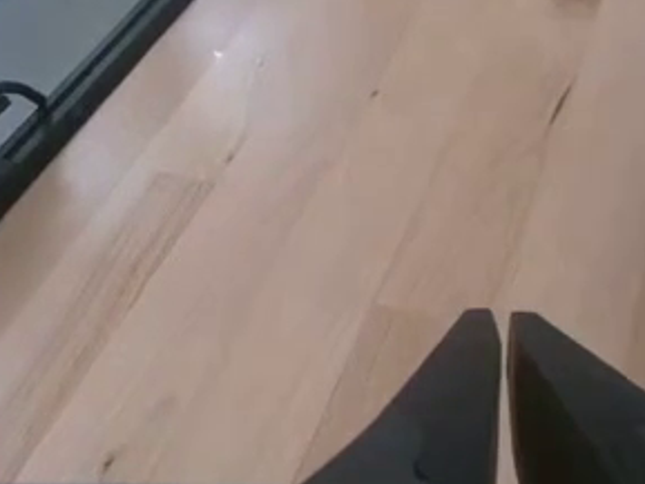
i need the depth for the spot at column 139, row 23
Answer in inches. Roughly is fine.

17 inches

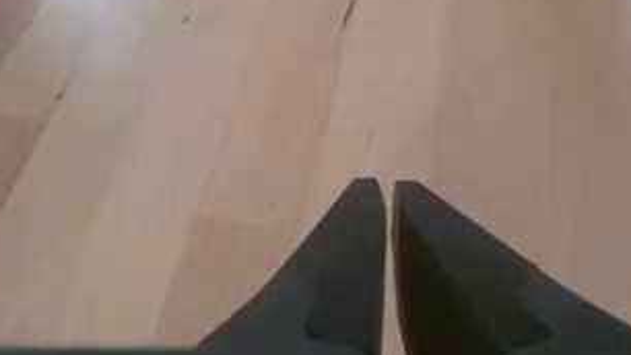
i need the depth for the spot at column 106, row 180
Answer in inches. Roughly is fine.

12 inches

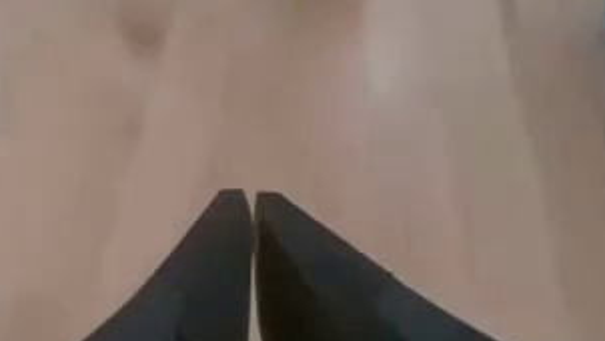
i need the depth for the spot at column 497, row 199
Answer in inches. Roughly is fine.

15 inches

